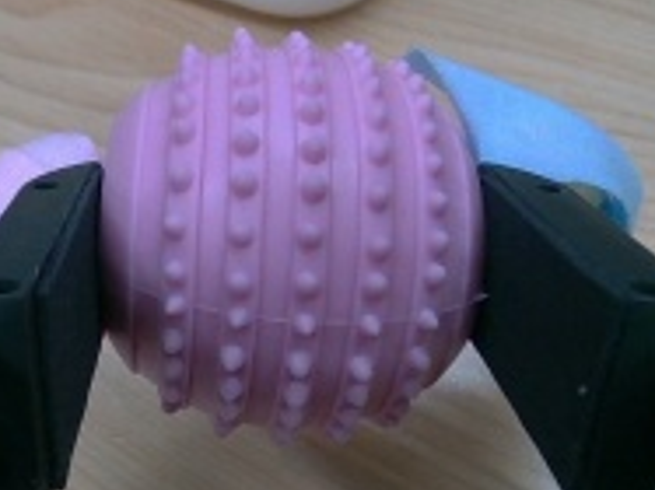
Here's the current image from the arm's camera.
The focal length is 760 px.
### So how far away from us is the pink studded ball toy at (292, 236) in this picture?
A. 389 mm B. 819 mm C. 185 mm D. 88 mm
D

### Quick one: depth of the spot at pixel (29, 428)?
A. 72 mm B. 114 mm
A

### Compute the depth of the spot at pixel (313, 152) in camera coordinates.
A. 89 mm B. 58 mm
A

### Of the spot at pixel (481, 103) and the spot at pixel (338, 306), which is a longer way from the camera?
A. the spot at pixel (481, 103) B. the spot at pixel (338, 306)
A

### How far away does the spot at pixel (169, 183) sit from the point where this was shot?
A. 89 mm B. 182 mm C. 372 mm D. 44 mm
A

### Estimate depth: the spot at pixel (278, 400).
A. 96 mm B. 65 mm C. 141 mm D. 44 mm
A

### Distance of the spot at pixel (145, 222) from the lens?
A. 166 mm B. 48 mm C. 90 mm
C

